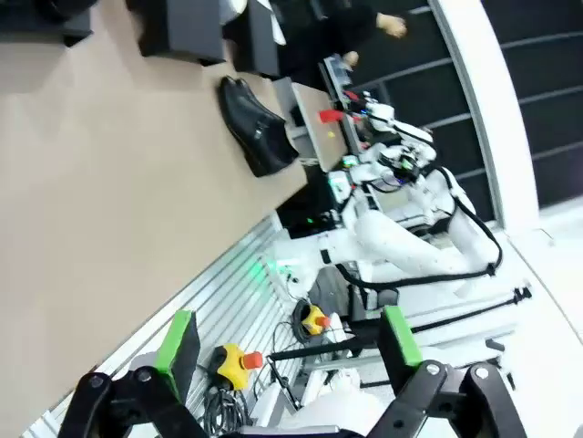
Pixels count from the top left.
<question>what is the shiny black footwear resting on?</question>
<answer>the beige tabletop</answer>
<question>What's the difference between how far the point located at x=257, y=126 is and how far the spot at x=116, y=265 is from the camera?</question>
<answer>Looks like 378 millimeters.</answer>
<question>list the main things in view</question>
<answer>black footwear, beige tabletop, white robot arms, black blocks, yellow-and-red buttons, cables, gripper fingers</answer>
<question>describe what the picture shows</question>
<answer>A sideways wrist-camera view of a robot workspace with black footwear on a beige tabletop, white robot arms beyond it, and the gripper's fingers at the bottom edge.</answer>
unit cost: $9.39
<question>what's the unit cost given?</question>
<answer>The unit cost is $9.39.</answer>
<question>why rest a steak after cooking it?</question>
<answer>Resting lets the juices settle so less runs out when you cut it.</answer>
